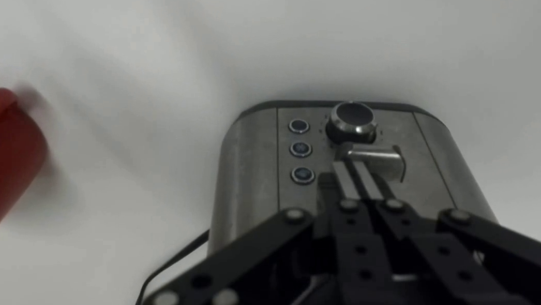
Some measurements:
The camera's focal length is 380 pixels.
Input: depth of the point at (180, 192) relative to the lever at (382, 159), how much more
Tell me briefly.
Output: Estimated 0.121 metres.
Input: Now find how far the point at (180, 192) is from the lever at (382, 159). Tell me briefly.
Output: Roughly 0.177 metres in a straight line.
Input: What is the distance between the camera and the point at (377, 207)? Tell me briefly.
Output: Somewhere near 0.130 metres.
Input: Range to the point at (447, 278)? Tell me briefly.
Output: Roughly 0.087 metres.
Input: Give the depth of the point at (526, 90) relative to the camera. Tell me briefly.
Output: Looks like 0.240 metres.
Input: How far away does the point at (331, 82) sit from the point where this was shot? Tell me briefly.
Output: Roughly 0.241 metres from the viewpoint.
Input: Could you work out the distance between the point at (331, 82) and the point at (526, 90)? Tell me briefly.
Output: Somewhere around 0.126 metres.
Input: depth of the point at (54, 74)
Tell me briefly.
Output: 0.243 metres or so.
